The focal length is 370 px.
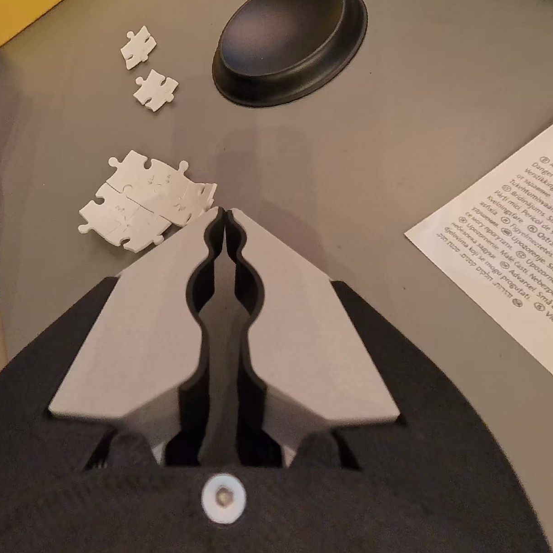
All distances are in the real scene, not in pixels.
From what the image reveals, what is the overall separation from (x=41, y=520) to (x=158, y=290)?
0.168 ft

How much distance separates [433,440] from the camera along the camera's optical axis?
0.068 meters

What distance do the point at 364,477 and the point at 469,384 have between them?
9.3 cm

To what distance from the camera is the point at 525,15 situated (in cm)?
17.0

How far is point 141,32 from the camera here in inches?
9.88

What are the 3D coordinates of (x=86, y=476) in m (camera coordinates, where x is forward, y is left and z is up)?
(0.051, 0.027, -0.028)

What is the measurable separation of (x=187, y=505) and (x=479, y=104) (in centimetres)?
18.1

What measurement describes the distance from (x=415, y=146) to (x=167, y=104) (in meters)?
0.153

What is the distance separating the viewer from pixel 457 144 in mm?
161

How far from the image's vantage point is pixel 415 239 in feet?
0.505

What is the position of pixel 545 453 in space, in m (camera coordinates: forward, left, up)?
(0.125, -0.077, -0.051)

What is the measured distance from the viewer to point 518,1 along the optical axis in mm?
173

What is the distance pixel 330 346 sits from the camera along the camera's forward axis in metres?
0.081

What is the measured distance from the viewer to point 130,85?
24.0 cm

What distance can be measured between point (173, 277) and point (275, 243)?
0.034 meters

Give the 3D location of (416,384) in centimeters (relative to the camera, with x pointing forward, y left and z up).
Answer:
(7.6, -2.6, -2.0)

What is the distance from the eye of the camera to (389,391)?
0.074 meters

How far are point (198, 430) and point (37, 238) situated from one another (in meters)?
0.167
